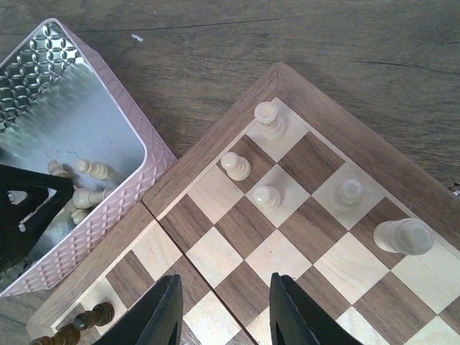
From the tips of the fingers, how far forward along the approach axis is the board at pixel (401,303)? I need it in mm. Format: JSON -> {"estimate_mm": 52}
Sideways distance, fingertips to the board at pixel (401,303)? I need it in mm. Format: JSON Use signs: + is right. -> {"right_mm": 98}
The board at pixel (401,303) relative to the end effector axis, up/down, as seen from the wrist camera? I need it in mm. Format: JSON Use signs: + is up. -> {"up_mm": -59}
